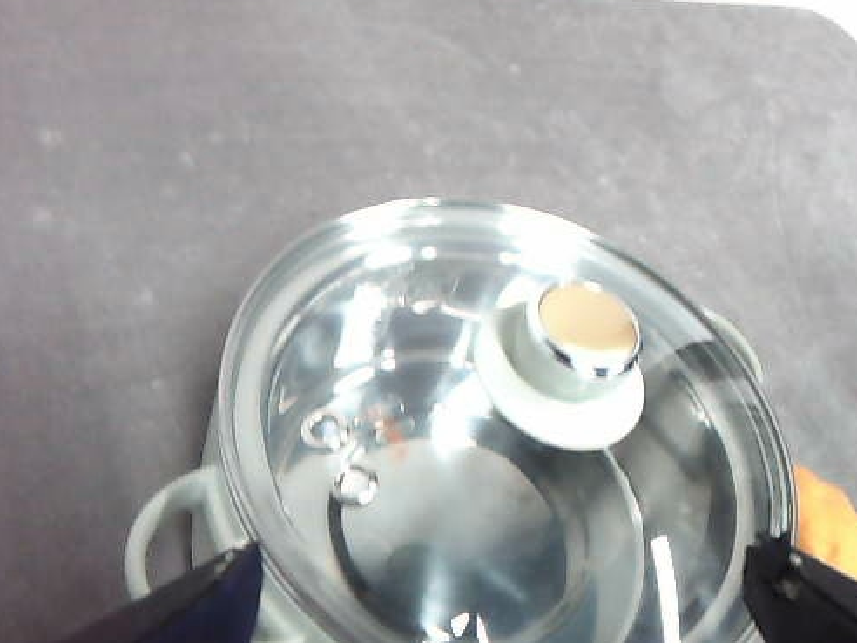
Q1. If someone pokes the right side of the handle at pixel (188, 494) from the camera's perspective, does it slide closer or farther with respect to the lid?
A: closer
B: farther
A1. B

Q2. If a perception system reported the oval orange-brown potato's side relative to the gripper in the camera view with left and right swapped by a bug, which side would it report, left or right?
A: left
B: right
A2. A

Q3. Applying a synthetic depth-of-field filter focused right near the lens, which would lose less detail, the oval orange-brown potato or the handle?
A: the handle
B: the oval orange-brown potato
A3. A

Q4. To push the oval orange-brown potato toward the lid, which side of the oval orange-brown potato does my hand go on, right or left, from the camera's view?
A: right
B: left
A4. A

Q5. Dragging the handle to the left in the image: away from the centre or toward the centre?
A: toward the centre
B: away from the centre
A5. B

